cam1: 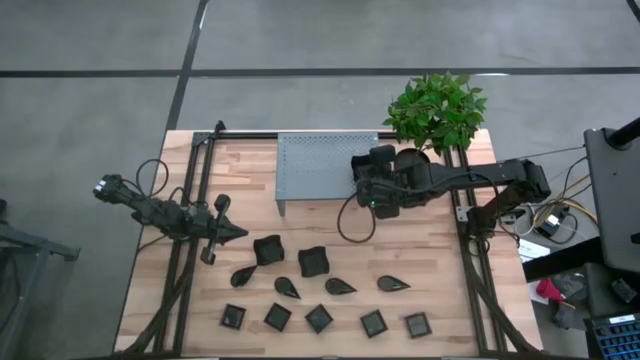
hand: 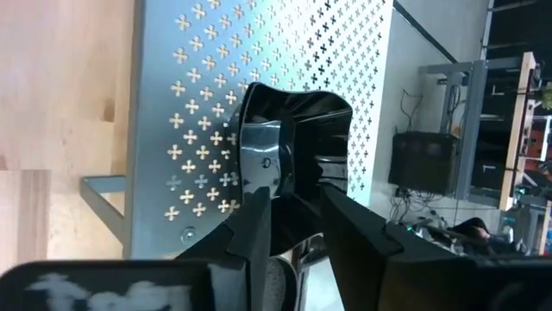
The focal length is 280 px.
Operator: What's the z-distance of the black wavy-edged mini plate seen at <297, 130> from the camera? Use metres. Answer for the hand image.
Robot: Looks like 0.17 meters.
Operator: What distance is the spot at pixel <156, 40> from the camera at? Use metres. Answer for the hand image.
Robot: Depth: 0.13 meters.
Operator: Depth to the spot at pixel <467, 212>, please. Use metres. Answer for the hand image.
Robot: It's 2.99 meters away.
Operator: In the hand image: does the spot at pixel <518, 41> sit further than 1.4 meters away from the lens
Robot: Yes
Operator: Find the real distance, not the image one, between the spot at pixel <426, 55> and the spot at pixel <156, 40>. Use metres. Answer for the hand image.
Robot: ~3.03 meters
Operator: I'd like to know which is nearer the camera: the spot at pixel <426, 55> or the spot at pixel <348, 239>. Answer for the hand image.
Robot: Looks like the spot at pixel <348, 239>.
